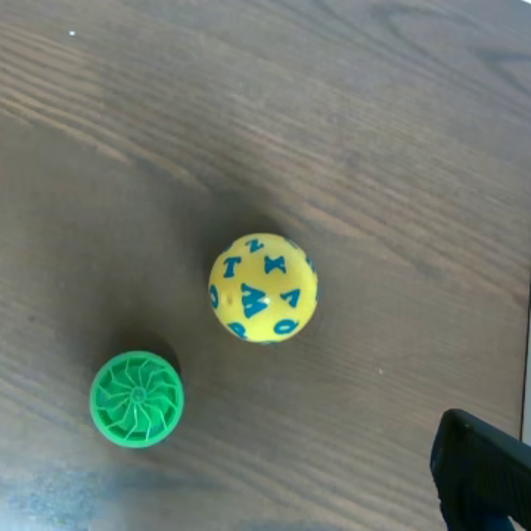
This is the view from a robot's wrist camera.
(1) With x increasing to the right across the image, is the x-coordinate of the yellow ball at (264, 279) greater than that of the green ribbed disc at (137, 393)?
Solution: yes
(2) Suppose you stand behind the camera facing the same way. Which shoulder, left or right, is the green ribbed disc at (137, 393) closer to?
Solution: left
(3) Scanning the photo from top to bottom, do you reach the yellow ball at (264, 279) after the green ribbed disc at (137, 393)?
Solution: no
